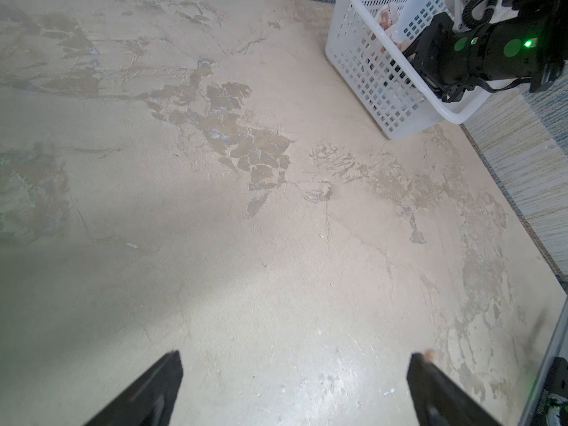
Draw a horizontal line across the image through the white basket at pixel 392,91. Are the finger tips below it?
Yes.
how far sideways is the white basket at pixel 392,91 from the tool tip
Right: 14.6 centimeters.
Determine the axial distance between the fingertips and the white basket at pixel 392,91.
Around 31.4 centimeters.
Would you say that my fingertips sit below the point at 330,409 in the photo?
No.
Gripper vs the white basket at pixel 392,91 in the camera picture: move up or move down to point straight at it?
Up.
